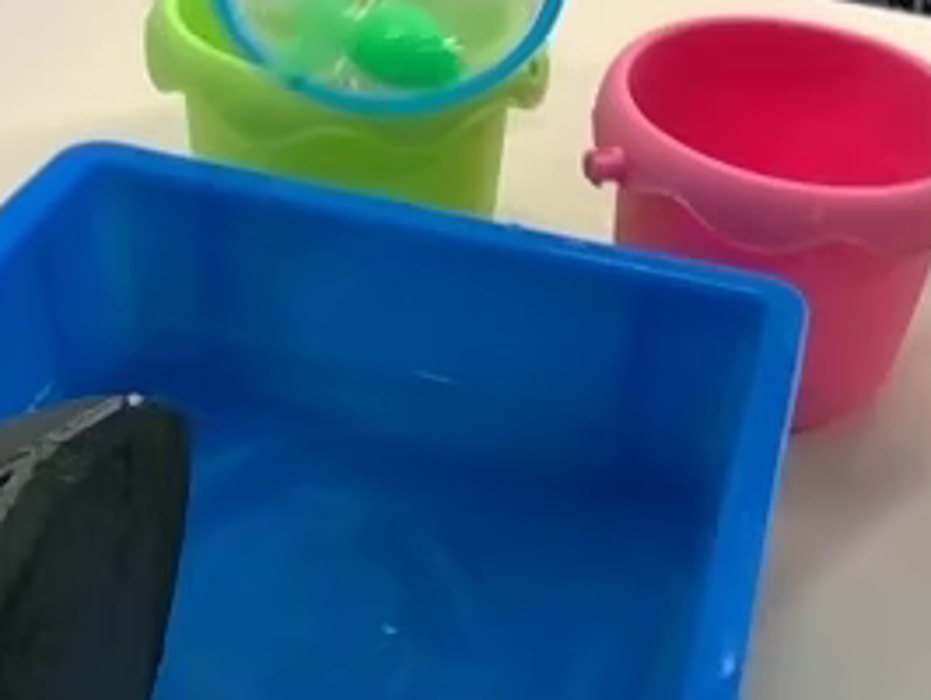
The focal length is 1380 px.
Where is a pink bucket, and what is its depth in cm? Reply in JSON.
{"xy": [852, 117], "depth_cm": 41.6}
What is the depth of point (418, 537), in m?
0.347
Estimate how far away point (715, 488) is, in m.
0.347
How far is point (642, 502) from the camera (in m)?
0.359
